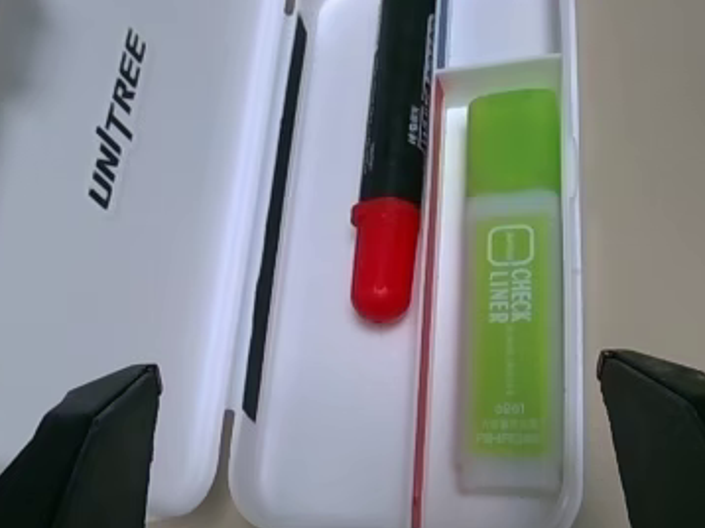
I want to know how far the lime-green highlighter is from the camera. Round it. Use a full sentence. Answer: From the lens, the lime-green highlighter is about 20 centimeters away.
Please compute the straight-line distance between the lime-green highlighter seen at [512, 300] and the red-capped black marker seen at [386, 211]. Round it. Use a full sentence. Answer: The 3D distance between the lime-green highlighter seen at [512, 300] and the red-capped black marker seen at [386, 211] comes to 4 centimeters.
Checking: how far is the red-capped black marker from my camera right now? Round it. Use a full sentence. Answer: Looking through the camera, the red-capped black marker is about 21 centimeters away.
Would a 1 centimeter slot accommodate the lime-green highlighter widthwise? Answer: No.
